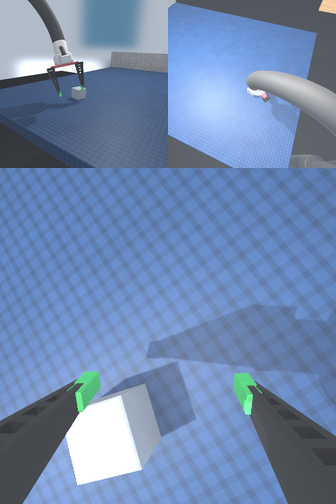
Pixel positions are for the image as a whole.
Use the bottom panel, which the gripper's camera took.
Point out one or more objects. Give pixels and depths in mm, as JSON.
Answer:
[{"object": "cube", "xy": [113, 436], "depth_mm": 105}]

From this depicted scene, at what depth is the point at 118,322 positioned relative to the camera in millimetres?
152

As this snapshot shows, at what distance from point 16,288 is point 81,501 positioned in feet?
0.601

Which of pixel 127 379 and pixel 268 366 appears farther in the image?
pixel 127 379

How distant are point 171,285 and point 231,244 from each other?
0.051 metres

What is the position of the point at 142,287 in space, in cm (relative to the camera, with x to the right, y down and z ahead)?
(-2.0, -3.7, 15.0)

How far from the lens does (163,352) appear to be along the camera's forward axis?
0.142 metres

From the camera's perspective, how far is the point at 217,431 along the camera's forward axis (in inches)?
5.11

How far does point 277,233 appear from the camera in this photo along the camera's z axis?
129 millimetres

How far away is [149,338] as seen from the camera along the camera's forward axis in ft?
0.478

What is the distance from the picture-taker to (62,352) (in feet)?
0.532

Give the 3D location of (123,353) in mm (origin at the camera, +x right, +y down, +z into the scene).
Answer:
(-34, 14, 150)

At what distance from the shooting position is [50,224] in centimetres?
17.4

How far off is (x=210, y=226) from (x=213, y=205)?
0.054ft

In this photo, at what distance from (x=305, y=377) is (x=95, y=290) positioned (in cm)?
16.2

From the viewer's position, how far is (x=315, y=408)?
11.7 cm

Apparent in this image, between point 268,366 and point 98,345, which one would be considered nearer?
point 268,366
